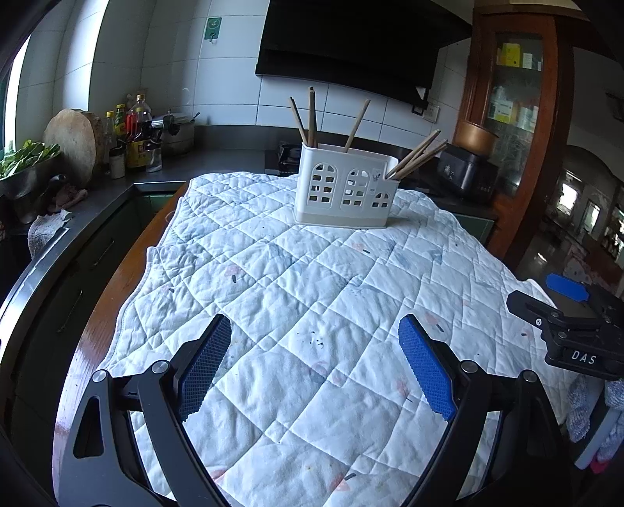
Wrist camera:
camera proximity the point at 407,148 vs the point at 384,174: the point at 384,174
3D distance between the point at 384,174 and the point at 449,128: 1222 millimetres
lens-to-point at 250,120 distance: 1016 millimetres
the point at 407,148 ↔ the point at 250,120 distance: 879 millimetres
